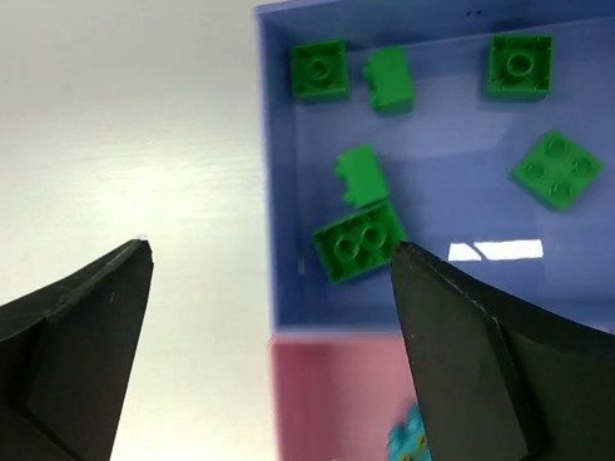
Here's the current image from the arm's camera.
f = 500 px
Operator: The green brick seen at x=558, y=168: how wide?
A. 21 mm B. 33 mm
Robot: B
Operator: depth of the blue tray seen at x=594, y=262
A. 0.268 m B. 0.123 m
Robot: A
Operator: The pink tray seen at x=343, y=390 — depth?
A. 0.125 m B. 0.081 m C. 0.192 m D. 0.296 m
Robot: D
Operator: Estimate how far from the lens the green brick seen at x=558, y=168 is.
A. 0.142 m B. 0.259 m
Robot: B
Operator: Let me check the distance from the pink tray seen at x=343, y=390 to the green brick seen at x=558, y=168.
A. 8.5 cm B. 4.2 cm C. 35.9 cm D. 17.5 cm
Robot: D
